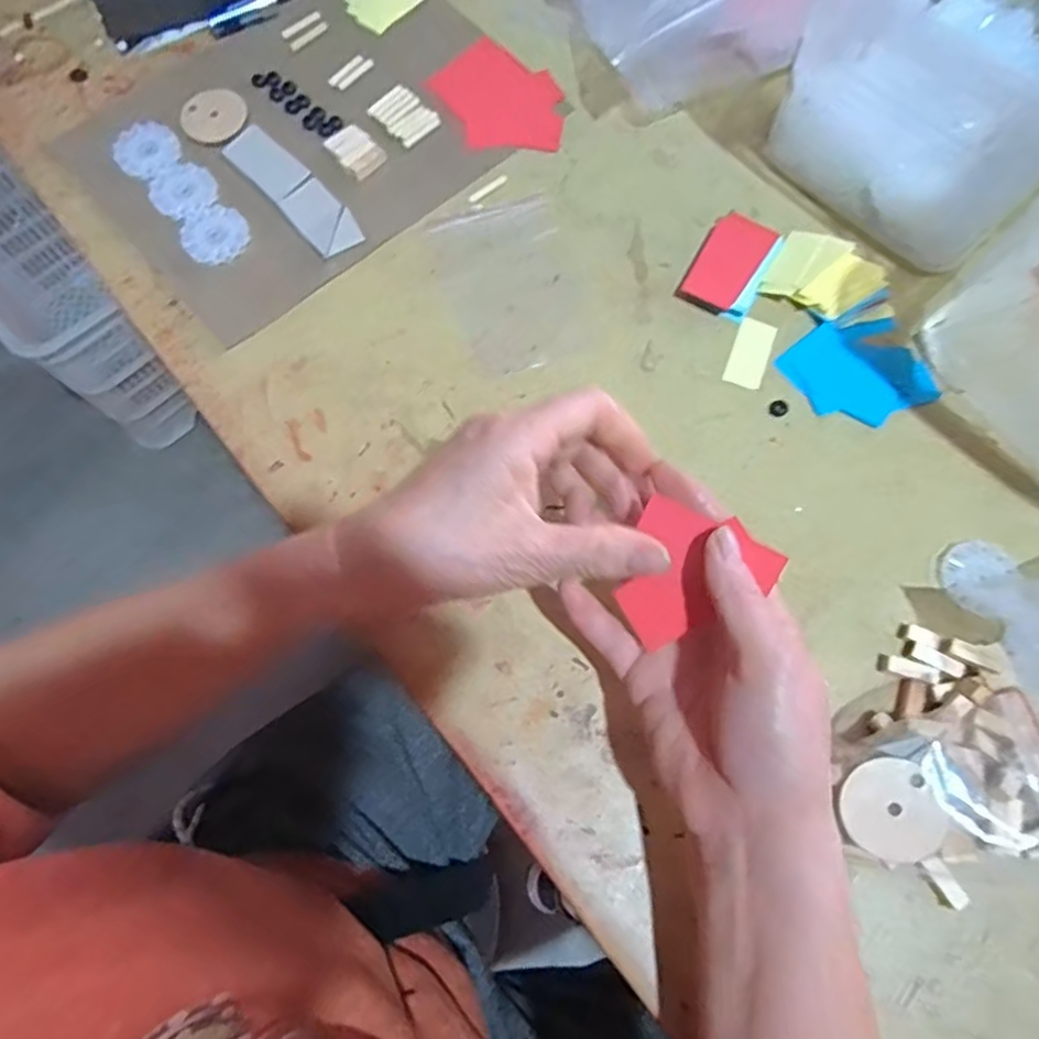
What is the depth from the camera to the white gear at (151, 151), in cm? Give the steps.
Edges: (118, 166), (173, 132)
True span parallel to the image plane ≈ 4.1 cm
Span in the image = √((173 - 118)² + (166 - 132)²) = 65 px
Focal length ≈ 660 px
Distance = focal length · true span / span in the image = 660 · 4.1 / 65 = 41.6 cm
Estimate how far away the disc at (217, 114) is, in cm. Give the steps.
Edges: (179, 116), (248, 116)
True span parallel to the image plane ≈ 4.5 cm
Span in the image = 248 - 179 = 69 px
Distance = focal length · true span / span in the image = 660 · 4.5 / 69 = 43.0 cm
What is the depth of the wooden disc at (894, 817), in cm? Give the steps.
Edges: (838, 817), (948, 817)
True span parallel to the image plane ≈ 4.7 cm
Span in the image = 948 - 838 = 110 px
Distance = focal length · true span / span in the image = 660 · 4.7 / 110 = 28.2 cm
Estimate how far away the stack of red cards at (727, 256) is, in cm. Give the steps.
Edges: (753, 221), (698, 306)
True span parallel to the image plane ≈ 6.2 cm
Span in the image = √((753 - 698)² + (306 - 221)²) = 101 px
Distance = focal length · true span / span in the image = 660 · 6.2 / 101 = 40.5 cm
